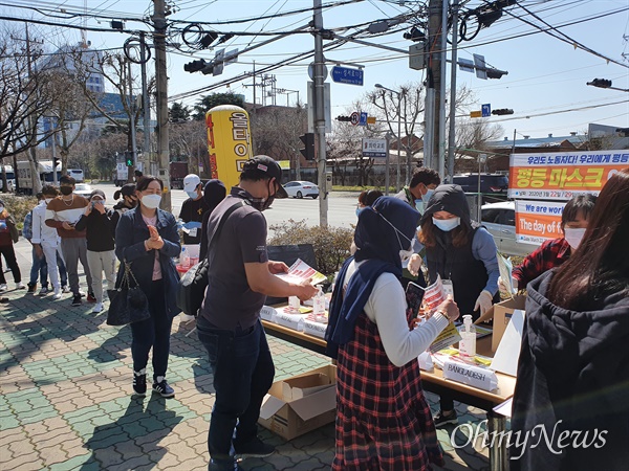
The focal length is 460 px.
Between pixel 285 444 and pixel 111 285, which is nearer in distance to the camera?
pixel 285 444

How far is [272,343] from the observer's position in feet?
18.2

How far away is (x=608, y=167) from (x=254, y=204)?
15.8 feet

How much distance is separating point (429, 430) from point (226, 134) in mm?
8995

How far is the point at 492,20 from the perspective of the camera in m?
10.2

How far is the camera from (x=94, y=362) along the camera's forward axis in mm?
4883

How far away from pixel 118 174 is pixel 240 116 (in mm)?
31097

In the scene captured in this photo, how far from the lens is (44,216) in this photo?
734 centimetres

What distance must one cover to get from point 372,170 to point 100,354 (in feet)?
134

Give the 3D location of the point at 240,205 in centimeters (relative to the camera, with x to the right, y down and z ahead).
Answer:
(-40, -16, 250)

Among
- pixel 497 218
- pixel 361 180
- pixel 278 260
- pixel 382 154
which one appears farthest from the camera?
pixel 361 180

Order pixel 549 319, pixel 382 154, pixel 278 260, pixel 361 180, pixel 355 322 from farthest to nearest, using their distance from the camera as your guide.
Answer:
pixel 361 180, pixel 382 154, pixel 278 260, pixel 355 322, pixel 549 319

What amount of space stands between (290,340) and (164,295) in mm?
1285

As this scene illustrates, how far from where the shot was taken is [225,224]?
2.48m

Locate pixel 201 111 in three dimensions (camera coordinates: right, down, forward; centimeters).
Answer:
(-1257, -1386, 5159)

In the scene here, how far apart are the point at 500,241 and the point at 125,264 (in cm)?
798

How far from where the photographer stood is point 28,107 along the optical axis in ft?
45.8

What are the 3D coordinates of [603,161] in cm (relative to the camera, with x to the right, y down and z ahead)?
(346, -89, 554)

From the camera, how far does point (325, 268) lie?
8.02m

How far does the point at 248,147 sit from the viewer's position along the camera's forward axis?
34.9 ft

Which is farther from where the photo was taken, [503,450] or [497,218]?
[497,218]

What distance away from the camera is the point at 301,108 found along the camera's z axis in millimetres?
47438

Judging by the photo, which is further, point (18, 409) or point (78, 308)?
point (78, 308)
